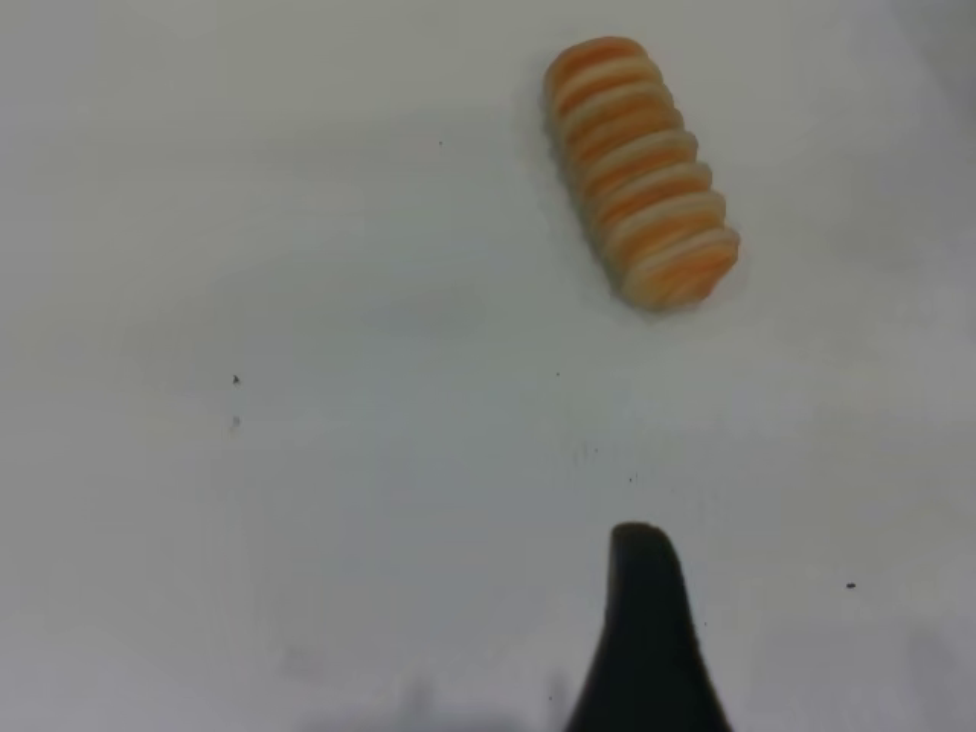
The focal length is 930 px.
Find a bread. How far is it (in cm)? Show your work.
Location: (641, 170)
Edges: (573, 45), (695, 302)
Apparent size = sqrt((695 - 573)^2 + (302 - 45)^2) = 284 px
Actual size: about 14.7 cm
Distance from the camera = focal length * actual size / apparent size = 930 * 14.7 / 284 = 48.1 cm
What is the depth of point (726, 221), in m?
0.491
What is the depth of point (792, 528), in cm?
43.7
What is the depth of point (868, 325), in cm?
47.4
